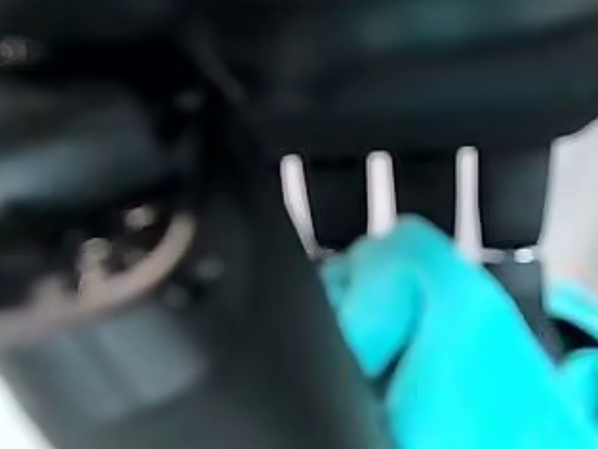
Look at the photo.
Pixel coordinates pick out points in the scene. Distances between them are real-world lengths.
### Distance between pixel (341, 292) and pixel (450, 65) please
4.7 centimeters.

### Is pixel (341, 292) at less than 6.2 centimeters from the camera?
Nope.

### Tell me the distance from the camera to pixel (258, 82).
6.7 centimeters.

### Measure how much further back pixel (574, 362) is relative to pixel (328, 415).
5.2 centimeters.

